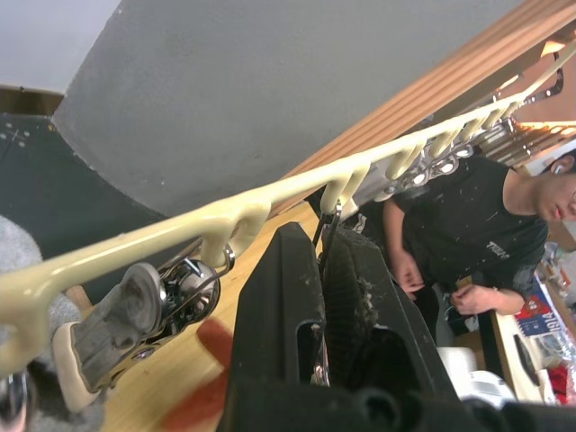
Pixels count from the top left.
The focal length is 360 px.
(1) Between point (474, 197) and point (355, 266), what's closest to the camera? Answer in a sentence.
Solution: Pretty sure it's point (355, 266).
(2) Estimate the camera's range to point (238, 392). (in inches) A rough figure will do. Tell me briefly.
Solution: 2 inches.
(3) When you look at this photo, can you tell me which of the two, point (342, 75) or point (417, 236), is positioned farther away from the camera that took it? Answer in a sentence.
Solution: Point (417, 236) is further away.
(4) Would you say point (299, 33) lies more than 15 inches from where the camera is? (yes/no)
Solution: yes
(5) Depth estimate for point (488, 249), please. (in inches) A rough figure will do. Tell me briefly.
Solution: 44 inches.
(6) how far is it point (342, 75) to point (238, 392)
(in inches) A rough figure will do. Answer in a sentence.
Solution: That's roughly 28 inches.
